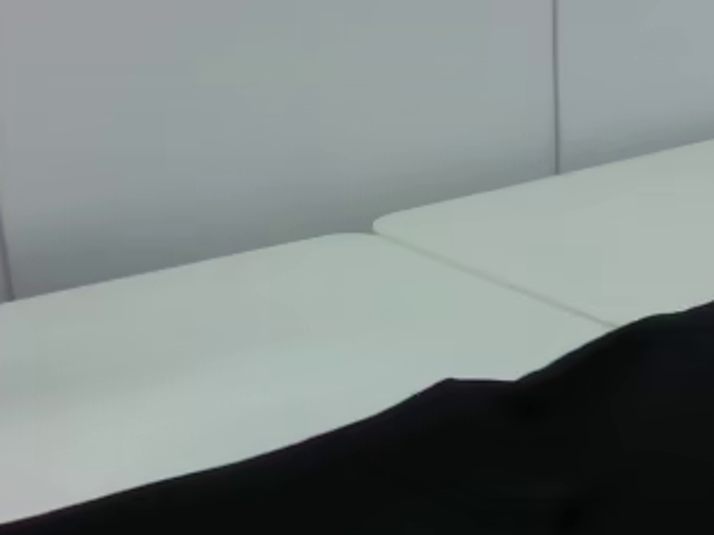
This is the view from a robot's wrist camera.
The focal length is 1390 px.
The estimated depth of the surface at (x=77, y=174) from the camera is 33 in.
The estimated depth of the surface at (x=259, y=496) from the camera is 20 in.
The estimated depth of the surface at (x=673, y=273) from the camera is 30 in.
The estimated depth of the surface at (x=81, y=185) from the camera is 33 in.
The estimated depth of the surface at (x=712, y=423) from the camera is 22 in.
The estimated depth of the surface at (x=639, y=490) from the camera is 20 in.
